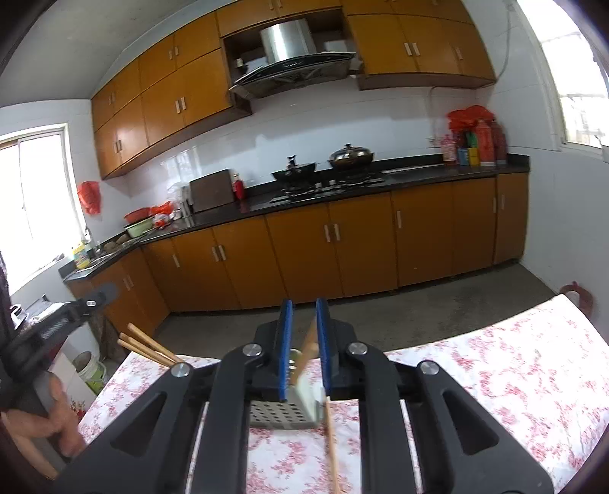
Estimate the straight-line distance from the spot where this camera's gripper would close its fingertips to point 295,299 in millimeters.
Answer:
1516

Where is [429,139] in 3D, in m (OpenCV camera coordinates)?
(1.037, -0.894, 1.567)

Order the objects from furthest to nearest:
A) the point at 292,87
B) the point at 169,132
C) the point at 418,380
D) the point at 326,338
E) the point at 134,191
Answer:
the point at 134,191
the point at 292,87
the point at 169,132
the point at 326,338
the point at 418,380

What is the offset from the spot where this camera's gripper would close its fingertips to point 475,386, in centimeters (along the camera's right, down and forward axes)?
(28.5, 19.4, 12.8)

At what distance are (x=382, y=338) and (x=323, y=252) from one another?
2.058 feet

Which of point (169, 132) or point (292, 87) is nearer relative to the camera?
point (169, 132)

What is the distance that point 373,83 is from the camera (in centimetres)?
133.8

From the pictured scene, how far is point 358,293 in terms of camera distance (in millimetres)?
1540

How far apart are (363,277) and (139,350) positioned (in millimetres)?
1418

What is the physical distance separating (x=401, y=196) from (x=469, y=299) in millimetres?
823

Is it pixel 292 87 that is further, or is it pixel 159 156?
pixel 159 156

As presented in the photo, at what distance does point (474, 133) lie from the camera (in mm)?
1275

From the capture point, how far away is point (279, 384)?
0.224ft

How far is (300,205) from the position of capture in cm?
134.4

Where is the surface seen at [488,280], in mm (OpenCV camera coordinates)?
(1351, 240, 1307)

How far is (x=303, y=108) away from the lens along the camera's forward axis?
5.303 feet

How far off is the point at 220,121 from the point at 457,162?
1922mm

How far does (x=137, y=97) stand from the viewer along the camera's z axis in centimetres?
129.9

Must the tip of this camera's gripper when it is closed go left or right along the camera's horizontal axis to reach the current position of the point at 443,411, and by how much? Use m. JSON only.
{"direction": "right", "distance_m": 0.041}

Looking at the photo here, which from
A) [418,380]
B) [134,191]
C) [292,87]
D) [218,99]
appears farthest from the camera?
[134,191]

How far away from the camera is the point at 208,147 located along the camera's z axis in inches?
71.19

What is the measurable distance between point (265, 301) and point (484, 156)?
6.431 ft

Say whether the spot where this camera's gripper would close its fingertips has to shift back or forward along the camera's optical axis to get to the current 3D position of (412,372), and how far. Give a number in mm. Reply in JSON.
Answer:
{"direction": "back", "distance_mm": 59}

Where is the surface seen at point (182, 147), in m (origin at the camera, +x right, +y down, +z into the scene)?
(-1.132, -0.941, 1.826)

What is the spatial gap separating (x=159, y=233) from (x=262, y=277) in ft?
3.151

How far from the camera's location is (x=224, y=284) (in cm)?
161.8

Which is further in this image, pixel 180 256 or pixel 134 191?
pixel 134 191
